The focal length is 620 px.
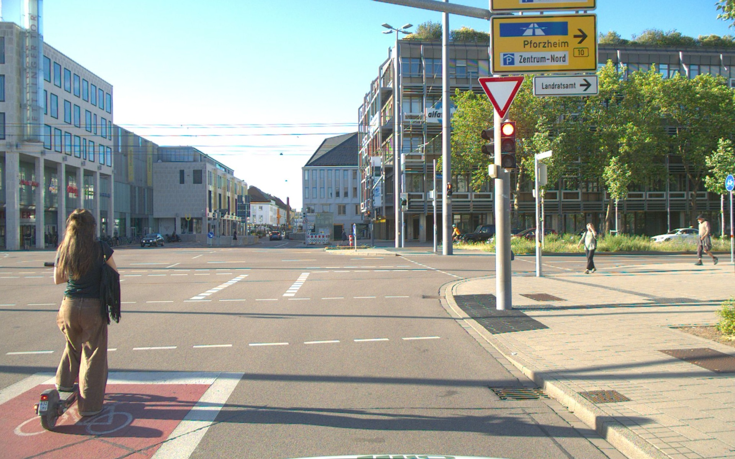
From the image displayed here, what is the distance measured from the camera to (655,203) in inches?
2719

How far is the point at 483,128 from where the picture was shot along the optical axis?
5829 cm

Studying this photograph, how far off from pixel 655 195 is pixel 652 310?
66.1 meters

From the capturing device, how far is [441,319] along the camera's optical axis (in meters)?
10.2

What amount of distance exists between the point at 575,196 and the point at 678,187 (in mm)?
12625

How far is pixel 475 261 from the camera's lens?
25532 mm

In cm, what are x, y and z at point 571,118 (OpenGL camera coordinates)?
(2220, 1146, -6918)

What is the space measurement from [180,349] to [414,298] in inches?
247

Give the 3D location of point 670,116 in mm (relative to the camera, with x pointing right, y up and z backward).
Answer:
(30643, 10708, -63787)

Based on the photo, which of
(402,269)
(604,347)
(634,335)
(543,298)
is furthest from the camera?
(402,269)

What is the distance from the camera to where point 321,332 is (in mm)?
8885

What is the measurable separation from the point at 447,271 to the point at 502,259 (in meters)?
6.64

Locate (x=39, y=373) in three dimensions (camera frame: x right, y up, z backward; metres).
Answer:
(-3.47, -1.46, -6.42)

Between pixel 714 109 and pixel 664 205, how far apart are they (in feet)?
41.2

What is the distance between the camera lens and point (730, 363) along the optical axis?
21.0 feet

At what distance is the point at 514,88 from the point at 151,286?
1008 centimetres

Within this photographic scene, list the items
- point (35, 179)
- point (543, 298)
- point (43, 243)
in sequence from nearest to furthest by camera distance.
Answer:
point (543, 298) → point (43, 243) → point (35, 179)

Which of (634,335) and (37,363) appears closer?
(37,363)

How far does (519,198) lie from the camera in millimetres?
68399

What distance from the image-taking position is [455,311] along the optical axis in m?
11.3

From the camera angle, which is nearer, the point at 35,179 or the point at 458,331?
the point at 458,331

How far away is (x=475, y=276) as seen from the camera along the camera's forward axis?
1910 centimetres

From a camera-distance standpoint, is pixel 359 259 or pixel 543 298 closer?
pixel 543 298
